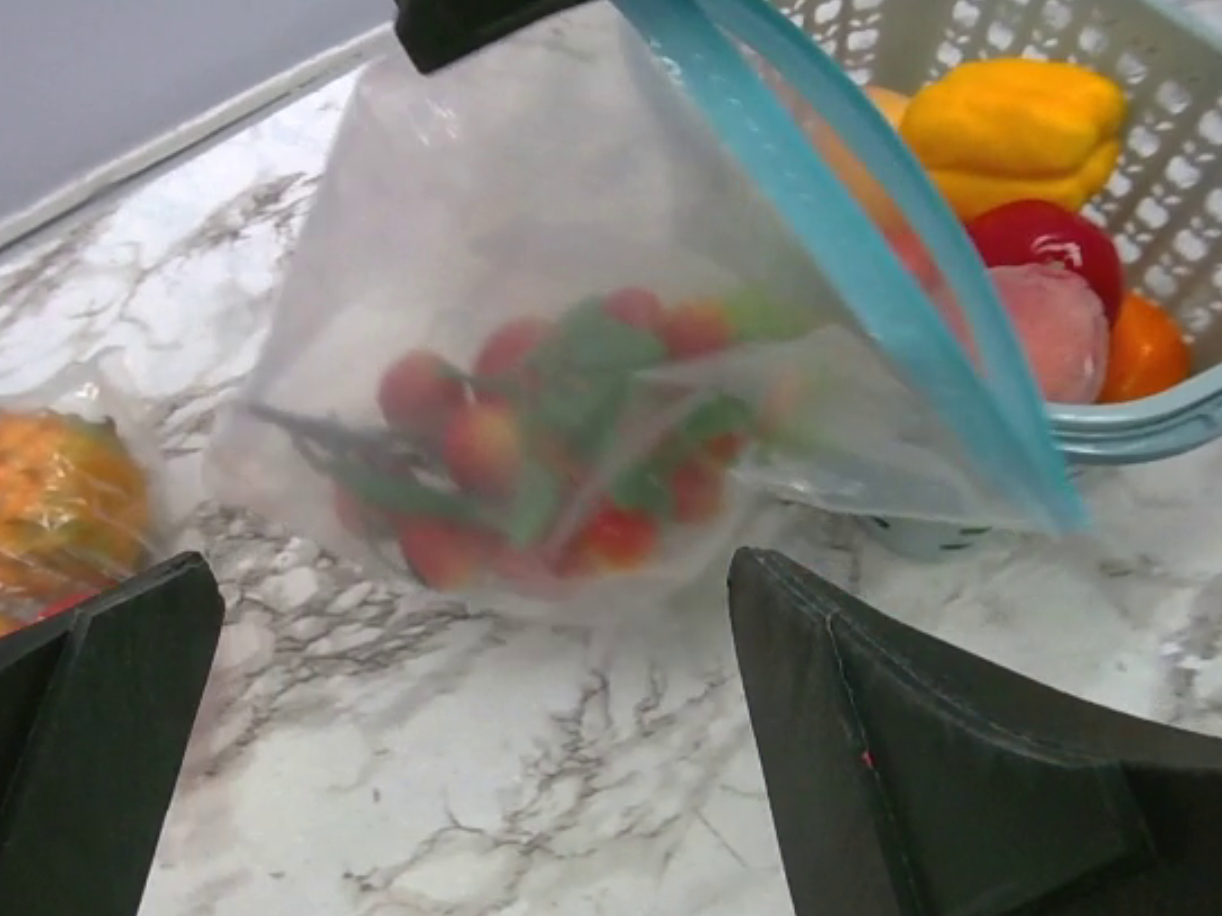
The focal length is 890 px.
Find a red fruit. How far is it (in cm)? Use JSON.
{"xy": [1034, 230], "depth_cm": 35.5}
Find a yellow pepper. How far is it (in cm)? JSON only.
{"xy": [1009, 129], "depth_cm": 37.9}
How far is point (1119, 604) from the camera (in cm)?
40.7
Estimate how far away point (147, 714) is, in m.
0.12
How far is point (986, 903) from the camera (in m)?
0.07
